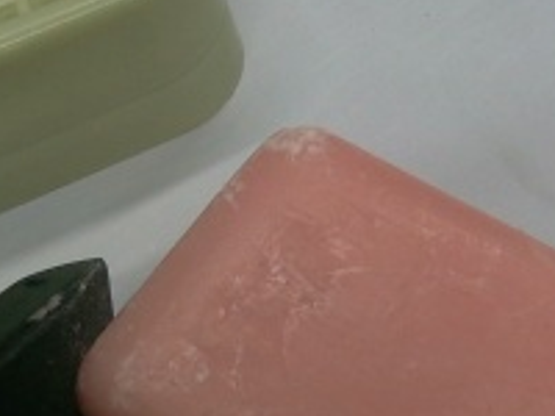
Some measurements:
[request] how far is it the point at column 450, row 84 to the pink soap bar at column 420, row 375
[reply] approx. 80 mm
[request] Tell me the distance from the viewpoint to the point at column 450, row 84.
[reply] approx. 125 mm
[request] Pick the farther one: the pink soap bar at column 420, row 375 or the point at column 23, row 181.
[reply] the point at column 23, row 181
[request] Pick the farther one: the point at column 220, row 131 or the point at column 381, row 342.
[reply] the point at column 220, row 131
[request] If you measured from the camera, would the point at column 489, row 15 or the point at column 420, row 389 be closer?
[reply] the point at column 420, row 389
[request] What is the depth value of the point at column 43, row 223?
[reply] approx. 122 mm
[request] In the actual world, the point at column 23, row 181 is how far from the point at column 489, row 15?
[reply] approx. 103 mm
